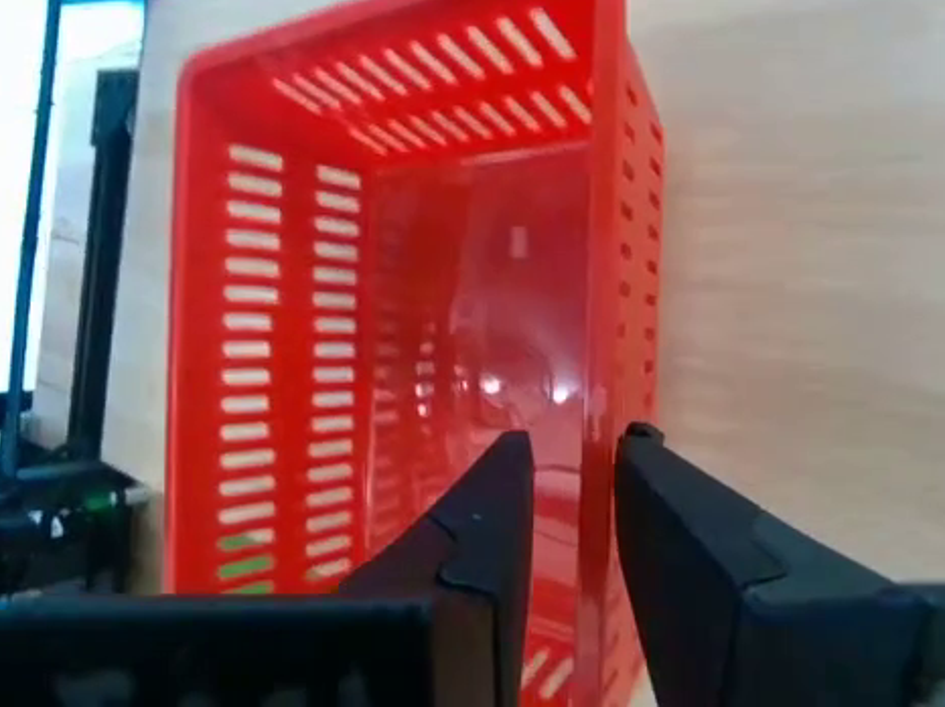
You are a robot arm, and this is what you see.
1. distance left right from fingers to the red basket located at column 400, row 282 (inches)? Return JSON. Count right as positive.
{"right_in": -1.7}
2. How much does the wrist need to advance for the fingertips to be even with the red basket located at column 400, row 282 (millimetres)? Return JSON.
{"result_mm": 95}
